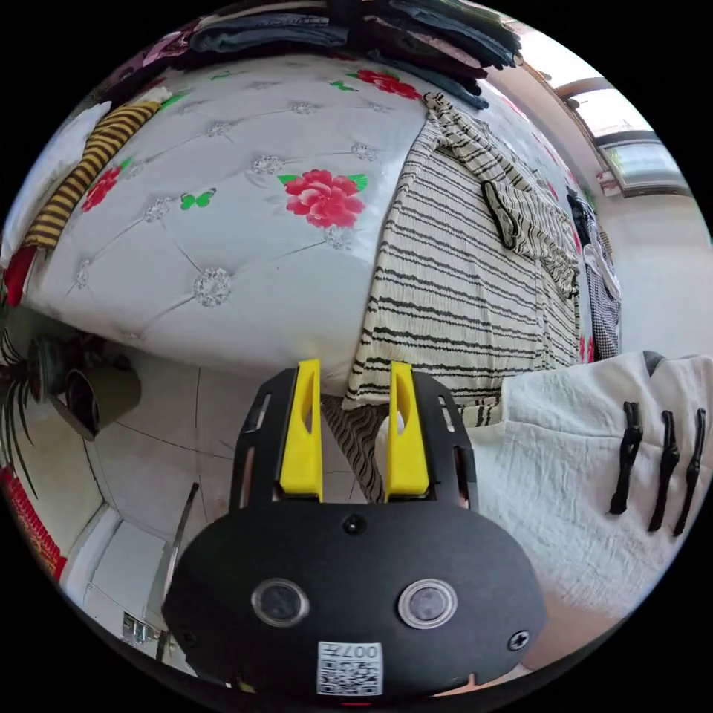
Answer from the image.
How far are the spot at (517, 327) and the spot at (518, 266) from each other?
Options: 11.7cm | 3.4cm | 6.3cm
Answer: 11.7cm
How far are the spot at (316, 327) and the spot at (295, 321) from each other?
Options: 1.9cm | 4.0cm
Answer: 1.9cm
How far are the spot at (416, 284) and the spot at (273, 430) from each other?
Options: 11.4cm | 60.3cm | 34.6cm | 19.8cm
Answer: 19.8cm
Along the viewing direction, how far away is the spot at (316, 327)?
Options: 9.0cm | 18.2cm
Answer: 18.2cm
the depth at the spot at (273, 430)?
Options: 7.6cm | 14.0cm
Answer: 7.6cm
